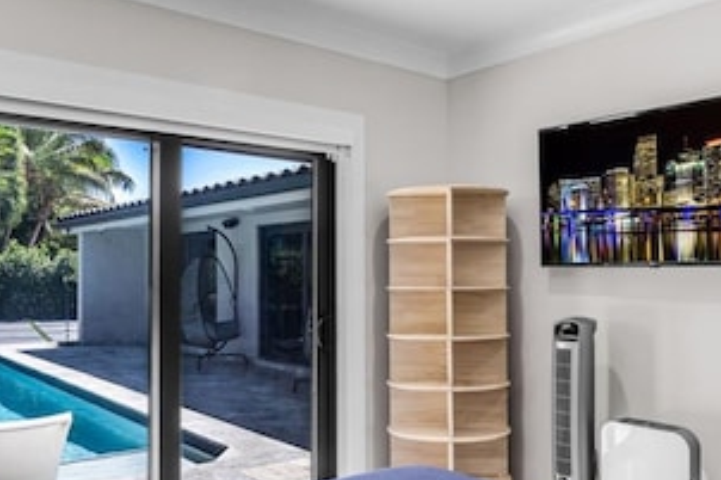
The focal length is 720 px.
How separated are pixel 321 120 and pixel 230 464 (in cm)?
175

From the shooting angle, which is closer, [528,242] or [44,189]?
[44,189]

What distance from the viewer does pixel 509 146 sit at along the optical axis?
3897 mm

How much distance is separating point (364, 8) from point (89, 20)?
125 cm

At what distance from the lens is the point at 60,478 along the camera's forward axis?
119 inches

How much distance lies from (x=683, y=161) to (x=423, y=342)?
4.71ft

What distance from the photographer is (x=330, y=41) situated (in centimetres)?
368

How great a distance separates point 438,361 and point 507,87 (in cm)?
153

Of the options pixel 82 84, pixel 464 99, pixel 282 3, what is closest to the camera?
pixel 82 84

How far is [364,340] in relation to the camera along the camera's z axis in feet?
12.2

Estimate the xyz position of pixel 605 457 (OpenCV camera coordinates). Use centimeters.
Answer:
(104, 93, 302)

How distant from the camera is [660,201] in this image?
309cm

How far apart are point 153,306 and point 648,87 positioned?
2.42 metres

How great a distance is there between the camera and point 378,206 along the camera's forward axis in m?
3.86

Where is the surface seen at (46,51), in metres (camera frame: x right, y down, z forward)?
(-1.19, -0.71, 2.80)

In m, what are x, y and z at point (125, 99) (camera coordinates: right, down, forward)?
(-0.95, -0.56, 2.97)

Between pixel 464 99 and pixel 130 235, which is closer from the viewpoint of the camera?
pixel 130 235

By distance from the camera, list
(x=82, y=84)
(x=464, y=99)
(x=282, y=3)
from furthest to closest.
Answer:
1. (x=464, y=99)
2. (x=282, y=3)
3. (x=82, y=84)

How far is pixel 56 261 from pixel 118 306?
12.9 inches

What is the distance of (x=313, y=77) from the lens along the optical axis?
3.64 metres

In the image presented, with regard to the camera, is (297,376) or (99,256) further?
(297,376)

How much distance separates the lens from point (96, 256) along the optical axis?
3039 millimetres

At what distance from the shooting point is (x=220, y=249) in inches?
135
